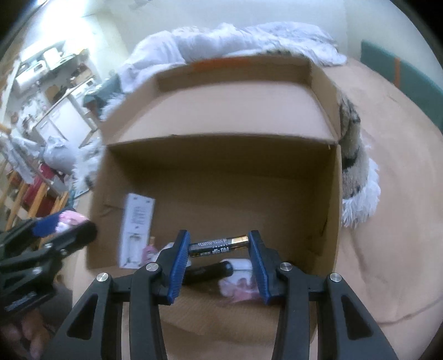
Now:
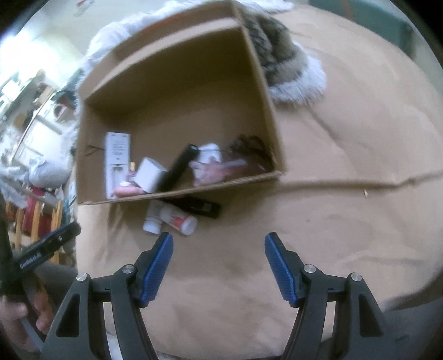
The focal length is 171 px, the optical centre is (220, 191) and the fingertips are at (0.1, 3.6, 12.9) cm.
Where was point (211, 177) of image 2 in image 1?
[236, 297]
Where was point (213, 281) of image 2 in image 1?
out of view
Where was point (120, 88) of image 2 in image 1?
[157, 149]
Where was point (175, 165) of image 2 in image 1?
[201, 271]
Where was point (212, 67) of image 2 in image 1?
[275, 167]
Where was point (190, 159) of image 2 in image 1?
[220, 277]
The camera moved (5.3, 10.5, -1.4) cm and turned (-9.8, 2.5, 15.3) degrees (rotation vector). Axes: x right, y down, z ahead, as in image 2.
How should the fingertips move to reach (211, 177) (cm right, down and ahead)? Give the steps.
In image 1: (236, 297)
Lens distortion: too large to triangulate
Depth ~ 20.9 cm
Right of the camera = (x - centre x) * depth / focal length = (211 - 220) * 20.9 / 171 = -1.1 cm
Down from the camera = (y - centre y) * depth / focal length = (177 - 191) * 20.9 / 171 = -1.7 cm
Offset = (right, down, depth) - fingertips = (-1.1, -1.7, 20.9) - (0.1, 3.6, 12.9) = (-1.2, -5.3, 8.0) cm
Would the fingertips close on that exact spot? no
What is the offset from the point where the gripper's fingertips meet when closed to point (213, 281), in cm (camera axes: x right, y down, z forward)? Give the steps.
In image 1: out of view, so can't triangulate
Depth ~ 18.4 cm
Right of the camera ~ -0.8 cm
Down from the camera ~ 10.7 cm
Offset = (right, down, depth) - fingertips = (-0.8, 10.7, 18.4) - (0.1, 3.6, 12.9) = (-0.9, 7.1, 5.5) cm
Would the fingertips close on that exact spot? no
